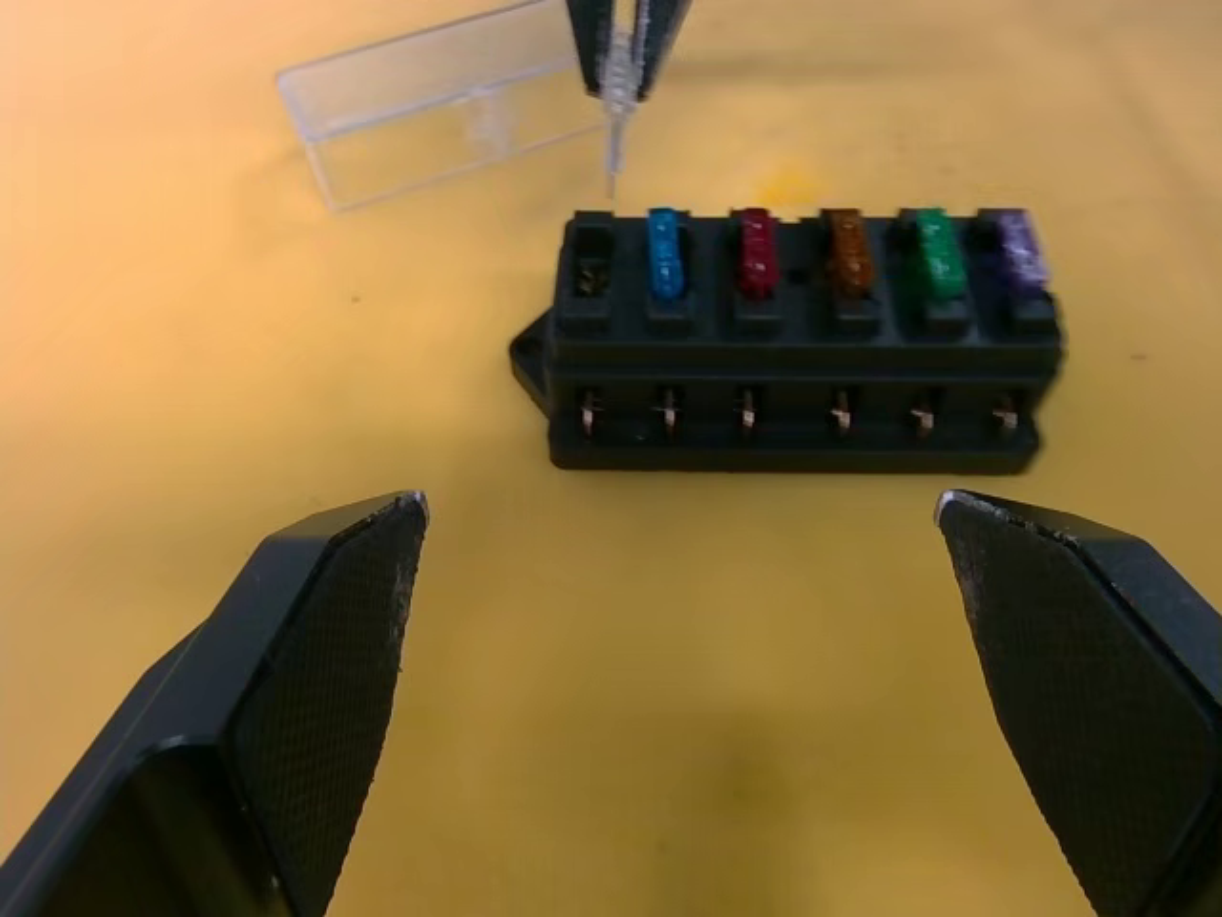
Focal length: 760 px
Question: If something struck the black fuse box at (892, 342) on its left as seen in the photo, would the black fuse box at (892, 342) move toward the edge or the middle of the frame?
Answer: the edge

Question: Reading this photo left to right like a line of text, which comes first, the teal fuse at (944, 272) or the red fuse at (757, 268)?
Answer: the red fuse

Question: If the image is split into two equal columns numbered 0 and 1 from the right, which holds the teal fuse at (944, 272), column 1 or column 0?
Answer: column 0

